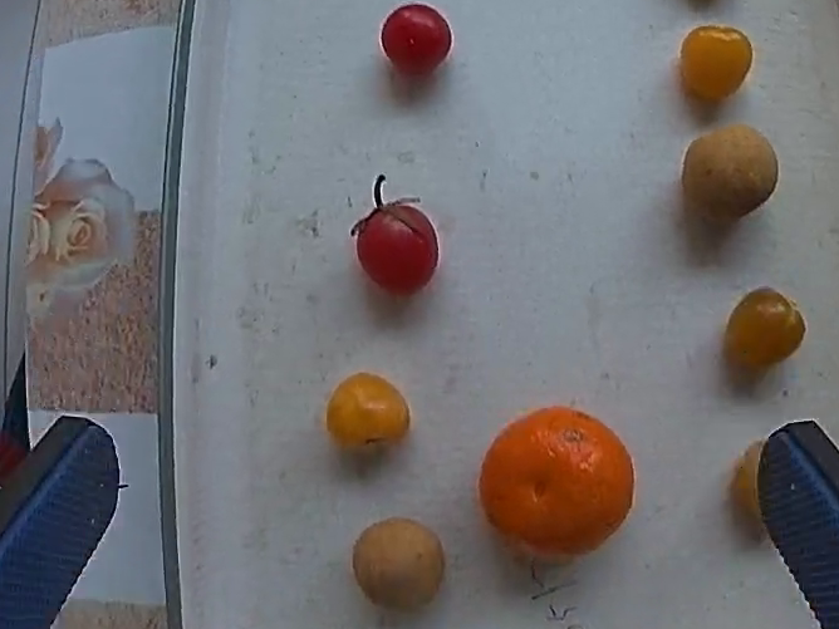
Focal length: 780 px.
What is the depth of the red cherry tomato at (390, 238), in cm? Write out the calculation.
Actual size ≈ 2.4 cm
Edge pixels: (363, 218), (434, 273)
Size in pixels = sqrt((434 - 363)^2 + (273 - 218)^2) = 90 px
Depth = focal length * actual size / size in pixels = 780 * 2.4 / 90 = 20.8 cm
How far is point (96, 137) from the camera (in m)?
0.240
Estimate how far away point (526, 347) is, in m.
0.212
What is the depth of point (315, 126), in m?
0.231
